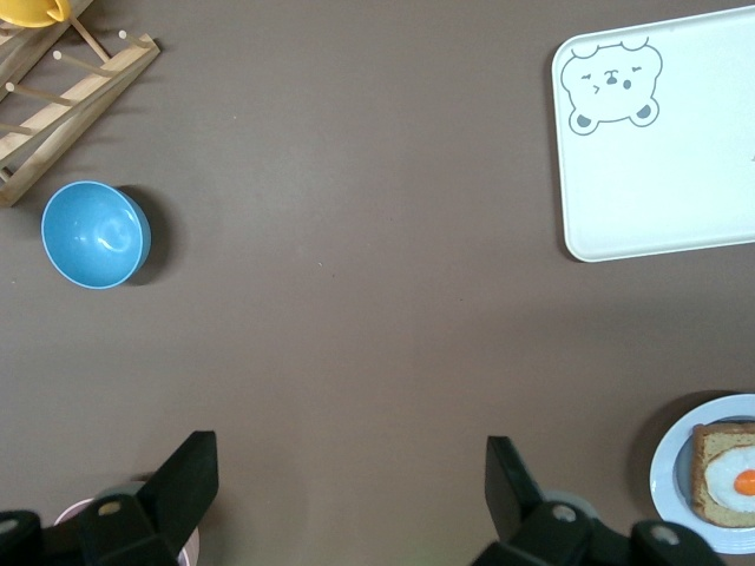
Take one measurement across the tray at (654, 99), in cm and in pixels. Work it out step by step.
Real size ≈ 26.8 cm
Opposite edges: (651, 24), (670, 252)
Size in the image = √((670 - 651)² + (252 - 24)²) = 229 px
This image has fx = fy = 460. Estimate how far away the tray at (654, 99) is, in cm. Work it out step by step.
Depth = focal length × real size / size in the image = 460 × 26.8 / 229 = 53.8 cm
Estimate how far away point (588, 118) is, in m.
0.548
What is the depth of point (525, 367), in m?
0.606
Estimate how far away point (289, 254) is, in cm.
60.6
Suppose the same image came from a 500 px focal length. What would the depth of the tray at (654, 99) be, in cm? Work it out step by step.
Depth = focal length × real size / size in the image = 500 × 26.8 / 229 = 58.5 cm
